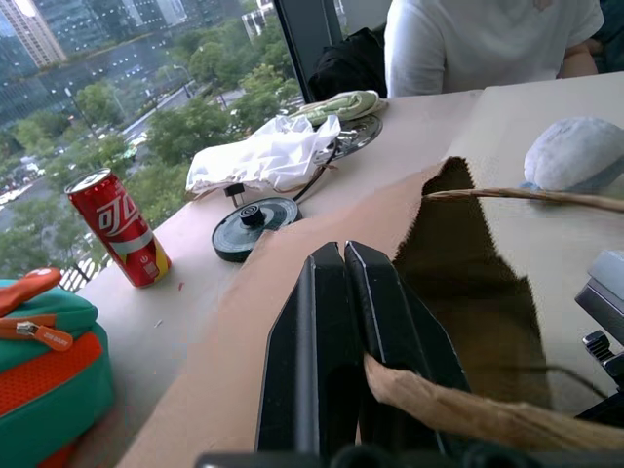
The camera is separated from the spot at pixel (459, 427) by 59 mm.
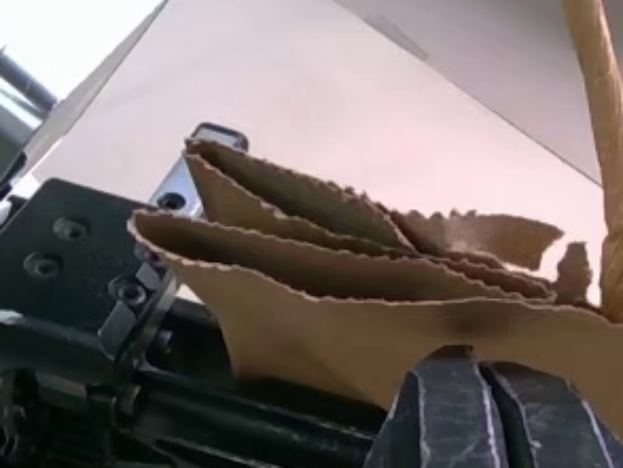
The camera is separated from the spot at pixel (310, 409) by 129 mm.
